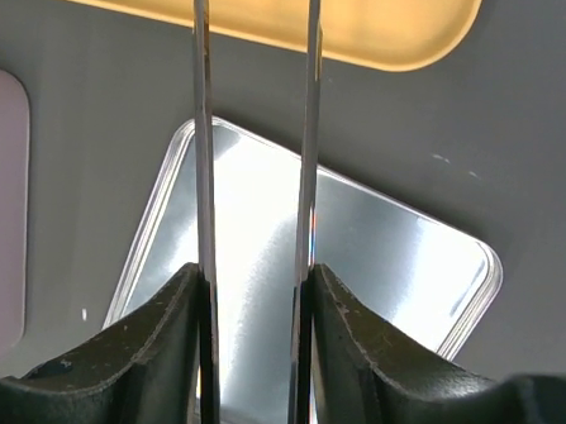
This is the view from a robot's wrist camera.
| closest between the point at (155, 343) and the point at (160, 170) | The point at (155, 343). |
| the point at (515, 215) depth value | 25 cm. |
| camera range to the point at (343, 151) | 25 cm. |
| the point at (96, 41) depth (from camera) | 25 cm. |
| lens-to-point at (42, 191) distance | 28 cm. |
